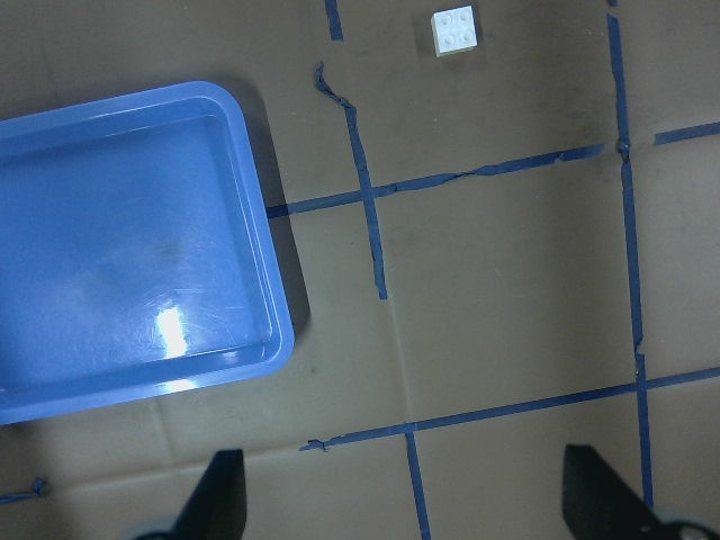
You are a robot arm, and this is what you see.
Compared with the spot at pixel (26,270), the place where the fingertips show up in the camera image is lower.
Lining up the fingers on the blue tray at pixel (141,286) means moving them 22.2 cm left and 0.5 cm up.
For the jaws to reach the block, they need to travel 6.3 cm right, 22.8 cm up and 29.8 cm forward.
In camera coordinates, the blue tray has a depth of 49.5 cm.
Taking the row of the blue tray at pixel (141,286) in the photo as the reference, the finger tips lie below it.
